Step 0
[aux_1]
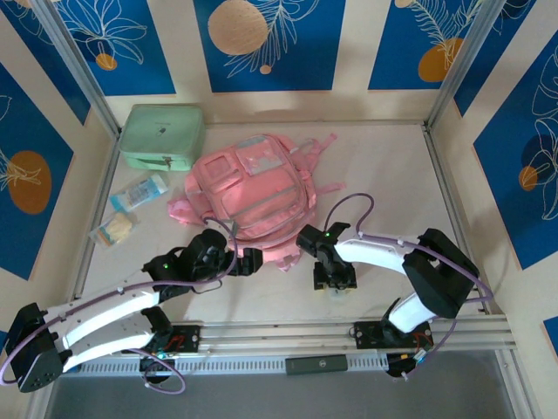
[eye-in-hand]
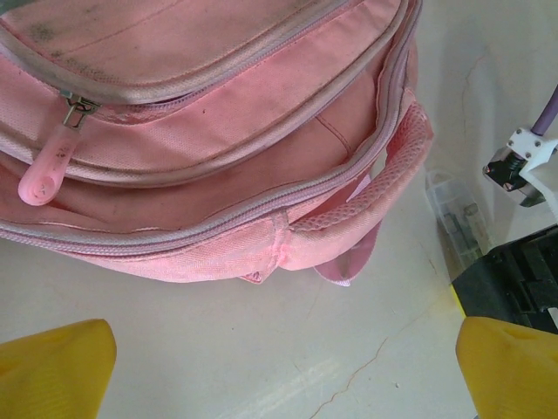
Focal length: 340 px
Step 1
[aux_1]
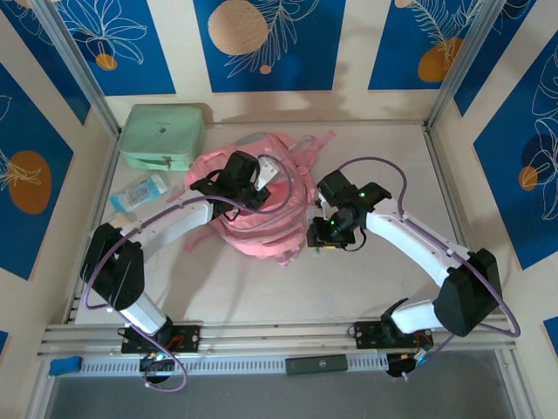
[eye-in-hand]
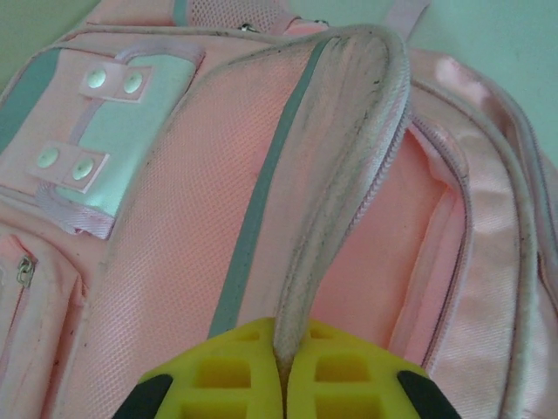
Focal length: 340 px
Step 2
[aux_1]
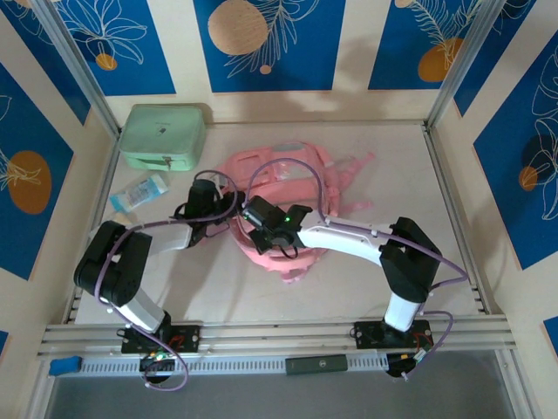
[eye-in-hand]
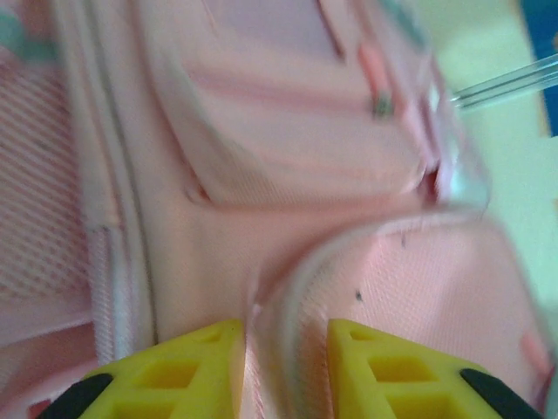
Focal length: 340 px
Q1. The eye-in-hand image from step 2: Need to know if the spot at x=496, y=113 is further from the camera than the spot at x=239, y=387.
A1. Yes

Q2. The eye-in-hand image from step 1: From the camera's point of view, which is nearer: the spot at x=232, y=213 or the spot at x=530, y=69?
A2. spot at x=232, y=213

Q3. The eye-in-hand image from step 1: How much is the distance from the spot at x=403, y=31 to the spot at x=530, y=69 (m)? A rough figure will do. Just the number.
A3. 0.10

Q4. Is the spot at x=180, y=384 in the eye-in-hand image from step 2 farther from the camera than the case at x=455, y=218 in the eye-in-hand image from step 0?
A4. No

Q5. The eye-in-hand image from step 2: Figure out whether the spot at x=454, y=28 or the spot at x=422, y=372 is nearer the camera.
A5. spot at x=422, y=372

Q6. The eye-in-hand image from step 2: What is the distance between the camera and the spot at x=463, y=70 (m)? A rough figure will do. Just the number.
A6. 0.65

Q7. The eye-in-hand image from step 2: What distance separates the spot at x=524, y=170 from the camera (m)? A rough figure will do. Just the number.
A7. 0.64

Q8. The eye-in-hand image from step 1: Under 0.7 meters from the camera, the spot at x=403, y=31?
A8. Yes

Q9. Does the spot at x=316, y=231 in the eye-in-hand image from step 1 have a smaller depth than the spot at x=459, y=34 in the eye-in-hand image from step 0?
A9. Yes

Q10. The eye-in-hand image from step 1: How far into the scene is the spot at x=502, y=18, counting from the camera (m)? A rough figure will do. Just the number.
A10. 0.26

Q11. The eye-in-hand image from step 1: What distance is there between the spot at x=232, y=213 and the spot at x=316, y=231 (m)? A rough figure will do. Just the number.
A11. 0.07

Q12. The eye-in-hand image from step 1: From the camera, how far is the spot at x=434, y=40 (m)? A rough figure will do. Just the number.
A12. 0.27

